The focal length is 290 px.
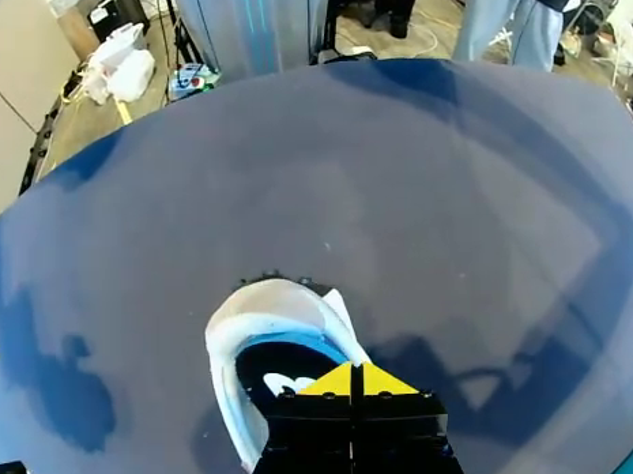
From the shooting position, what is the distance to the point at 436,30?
58.33 inches

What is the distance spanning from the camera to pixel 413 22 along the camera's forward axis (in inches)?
59.49

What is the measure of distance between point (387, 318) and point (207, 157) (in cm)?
23.0

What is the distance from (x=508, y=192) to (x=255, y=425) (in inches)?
11.88

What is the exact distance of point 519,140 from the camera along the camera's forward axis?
27.1 cm

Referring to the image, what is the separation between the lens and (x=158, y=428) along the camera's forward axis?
0.194m

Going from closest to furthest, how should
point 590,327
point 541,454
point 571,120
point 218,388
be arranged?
point 218,388, point 541,454, point 590,327, point 571,120

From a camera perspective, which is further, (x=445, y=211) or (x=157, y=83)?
(x=157, y=83)

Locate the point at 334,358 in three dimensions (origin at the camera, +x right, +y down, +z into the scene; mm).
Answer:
(6, 51, 114)

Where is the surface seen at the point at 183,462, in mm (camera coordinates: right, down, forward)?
(-133, 200, 183)

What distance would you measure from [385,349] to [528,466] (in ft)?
0.695

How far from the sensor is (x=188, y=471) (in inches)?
7.07

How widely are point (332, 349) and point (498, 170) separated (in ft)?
0.864

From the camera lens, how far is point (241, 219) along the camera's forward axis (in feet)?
0.822

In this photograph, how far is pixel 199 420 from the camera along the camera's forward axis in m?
0.197

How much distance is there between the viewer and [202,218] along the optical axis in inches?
9.95

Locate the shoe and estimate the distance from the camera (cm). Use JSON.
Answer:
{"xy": [232, 343], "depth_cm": 11.4}

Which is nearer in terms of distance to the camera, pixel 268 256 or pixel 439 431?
pixel 439 431
